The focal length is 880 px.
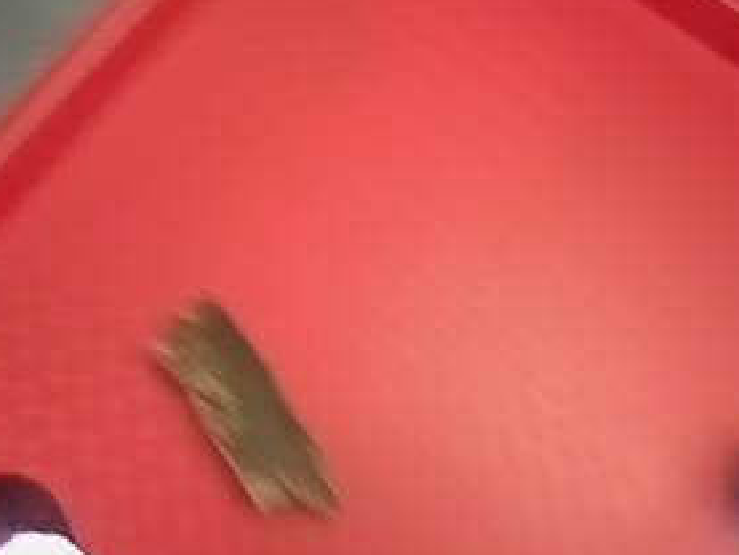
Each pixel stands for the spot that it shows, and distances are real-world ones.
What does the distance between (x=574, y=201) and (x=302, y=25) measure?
0.335 ft

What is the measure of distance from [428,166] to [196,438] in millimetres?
104

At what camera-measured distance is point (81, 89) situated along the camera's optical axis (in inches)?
10.17

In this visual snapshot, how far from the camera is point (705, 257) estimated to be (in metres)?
0.266

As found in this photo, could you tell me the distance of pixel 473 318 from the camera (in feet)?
0.849

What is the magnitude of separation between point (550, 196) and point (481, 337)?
0.161ft

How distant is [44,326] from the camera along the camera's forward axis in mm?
254

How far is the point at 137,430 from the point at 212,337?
0.034 meters

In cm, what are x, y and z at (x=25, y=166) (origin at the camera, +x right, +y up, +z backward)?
(-10.1, 3.2, -25.6)

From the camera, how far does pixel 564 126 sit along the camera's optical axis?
0.897 ft

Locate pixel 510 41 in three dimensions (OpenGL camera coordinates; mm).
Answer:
(45, 76, -279)

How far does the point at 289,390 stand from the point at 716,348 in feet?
0.414

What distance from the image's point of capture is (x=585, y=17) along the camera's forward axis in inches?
11.10

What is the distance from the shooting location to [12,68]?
0.909ft

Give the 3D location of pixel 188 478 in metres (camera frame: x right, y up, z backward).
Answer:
(-0.050, -0.055, -0.246)

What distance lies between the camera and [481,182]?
0.268 metres

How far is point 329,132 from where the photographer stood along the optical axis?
0.885 ft

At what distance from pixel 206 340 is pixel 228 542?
5.5 centimetres
